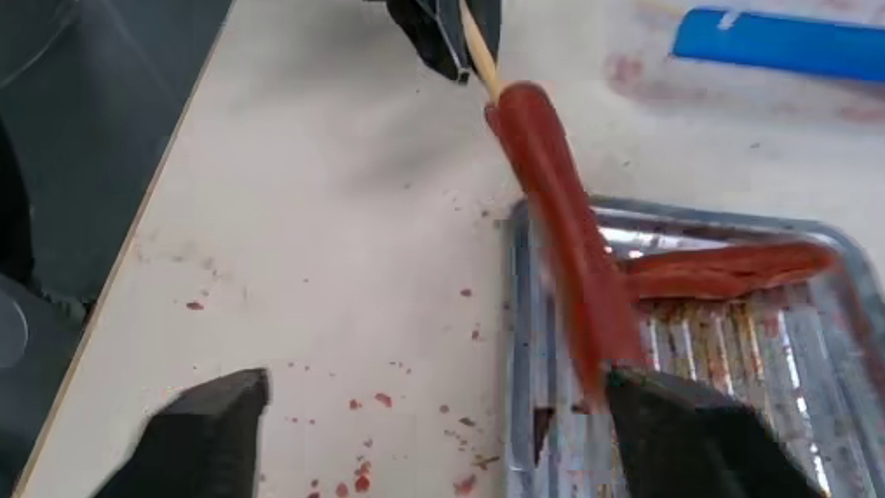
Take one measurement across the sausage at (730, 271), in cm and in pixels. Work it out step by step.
Real size ≈ 1.8 cm
Edges: (728, 248), (733, 298)
Size in the image = √((733 − 728)² + (298 − 248)²) = 50 px
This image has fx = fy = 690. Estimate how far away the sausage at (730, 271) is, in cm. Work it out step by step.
Distance = focal length × real size ÷ size in the image = 690 × 1.8 ÷ 50 = 24.8 cm
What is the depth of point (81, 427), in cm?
20.9
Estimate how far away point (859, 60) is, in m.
0.290
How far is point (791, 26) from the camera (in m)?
0.285
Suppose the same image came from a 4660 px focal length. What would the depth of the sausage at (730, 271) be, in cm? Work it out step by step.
Distance = focal length × real size ÷ size in the image = 4660 × 1.8 ÷ 50 = 167.8 cm
